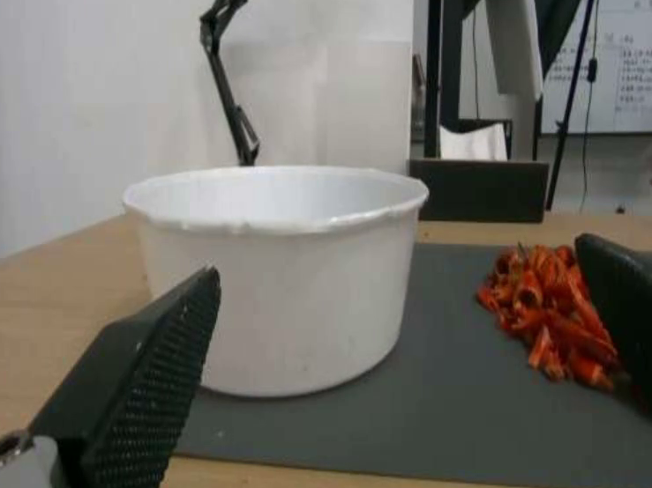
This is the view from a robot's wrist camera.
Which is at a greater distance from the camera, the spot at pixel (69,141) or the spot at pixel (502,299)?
spot at pixel (69,141)
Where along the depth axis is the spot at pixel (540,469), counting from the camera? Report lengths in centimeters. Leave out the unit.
20.8
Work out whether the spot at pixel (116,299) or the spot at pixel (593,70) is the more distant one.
spot at pixel (593,70)
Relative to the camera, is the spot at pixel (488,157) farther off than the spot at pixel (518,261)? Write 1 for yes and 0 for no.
1
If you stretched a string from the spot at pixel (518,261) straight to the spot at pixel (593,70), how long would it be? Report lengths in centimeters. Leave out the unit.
246.6
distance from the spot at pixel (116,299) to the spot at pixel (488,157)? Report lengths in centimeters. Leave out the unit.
59.6
